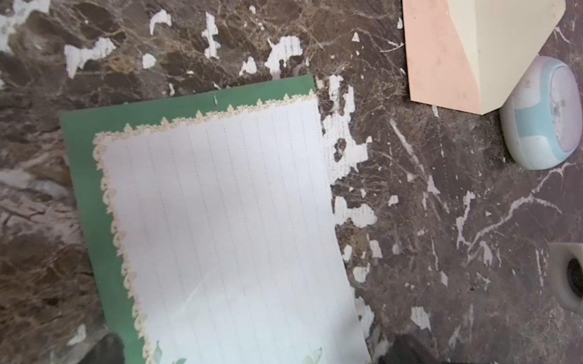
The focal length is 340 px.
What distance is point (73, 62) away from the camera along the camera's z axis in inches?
4.62

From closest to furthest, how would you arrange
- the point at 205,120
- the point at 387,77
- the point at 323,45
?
the point at 205,120 → the point at 323,45 → the point at 387,77

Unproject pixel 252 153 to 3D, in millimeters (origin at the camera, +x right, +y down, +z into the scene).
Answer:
(-20, -13, 165)

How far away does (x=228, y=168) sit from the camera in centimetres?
15.8

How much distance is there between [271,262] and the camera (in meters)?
0.174

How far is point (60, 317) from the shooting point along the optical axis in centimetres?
11.5

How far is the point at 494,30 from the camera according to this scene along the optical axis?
1.048 ft

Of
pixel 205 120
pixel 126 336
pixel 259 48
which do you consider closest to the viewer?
pixel 126 336

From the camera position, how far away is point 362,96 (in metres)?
0.222

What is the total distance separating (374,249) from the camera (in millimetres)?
224

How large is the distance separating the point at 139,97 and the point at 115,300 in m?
0.076

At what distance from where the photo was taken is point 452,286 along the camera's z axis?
282 millimetres

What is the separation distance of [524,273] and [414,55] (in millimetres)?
246

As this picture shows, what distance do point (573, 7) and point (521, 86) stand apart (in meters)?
0.307

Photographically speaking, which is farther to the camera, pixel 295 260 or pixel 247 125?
pixel 295 260

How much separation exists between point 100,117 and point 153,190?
0.110 feet

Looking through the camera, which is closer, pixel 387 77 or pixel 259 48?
pixel 259 48

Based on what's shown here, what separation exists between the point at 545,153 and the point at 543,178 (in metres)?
0.098

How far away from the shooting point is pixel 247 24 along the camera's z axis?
6.56 inches

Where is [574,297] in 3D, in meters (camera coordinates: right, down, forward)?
(0.137, 0.052, 0.185)

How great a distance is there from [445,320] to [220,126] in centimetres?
22.5

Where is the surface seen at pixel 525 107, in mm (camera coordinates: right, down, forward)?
(205, -63, 320)

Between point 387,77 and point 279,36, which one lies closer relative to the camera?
point 279,36
